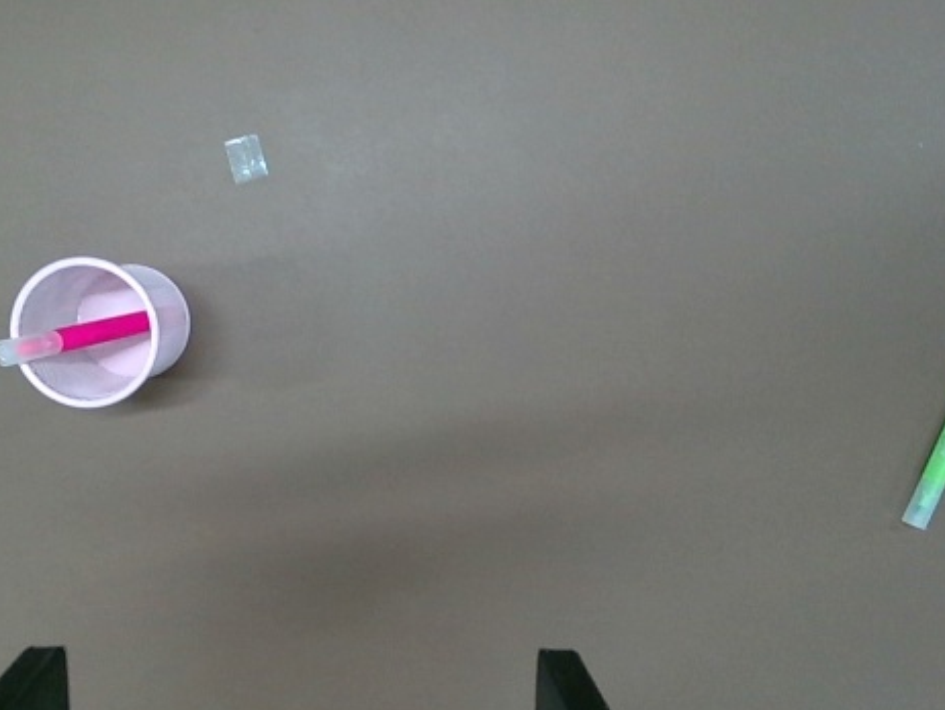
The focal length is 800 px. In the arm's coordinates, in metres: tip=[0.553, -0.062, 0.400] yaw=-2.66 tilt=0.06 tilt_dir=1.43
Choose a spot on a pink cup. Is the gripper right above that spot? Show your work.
Pink cup: pixel (170, 309)
Spot straight below the gripper: (362, 377)
Error right in the picture ~ -0.123 m
Error up in the picture ~ 0.052 m
Picture right, in the arm's axes = (cos(yaw), sin(yaw)) = (cos(-2.66), sin(-2.66)) = (-0.886, -0.463)
Picture up, in the arm's axes = (-sin(yaw), cos(yaw)) = (0.463, -0.886)
Move = error right * picture right + error up * picture up = -0.123 * (-0.886, -0.463) + 0.052 * (0.463, -0.886) = (0.133, 0.011) m
Goal = tip + move = (0.553, -0.062) + (0.133, 0.011) = (0.686, -0.051) m
Length of the move = sqrt(0.133**2 + 0.011**2) = 0.133 m
Lined up (within 0.02 m)? 0.133 >= 0.02, so no
